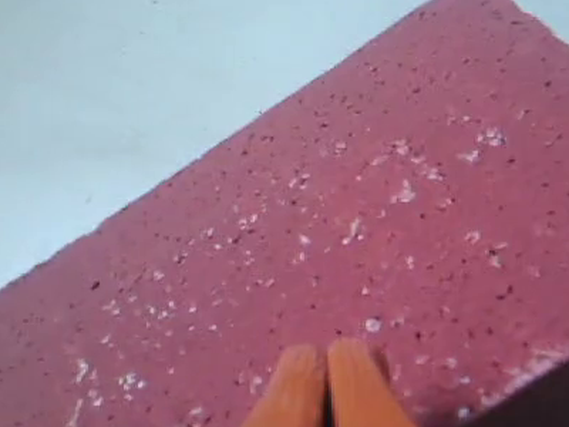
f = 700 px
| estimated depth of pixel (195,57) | 310 millimeters |
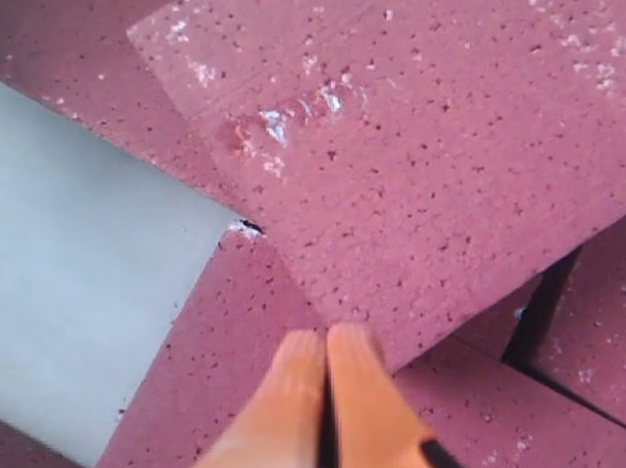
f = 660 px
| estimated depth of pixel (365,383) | 96 millimeters |
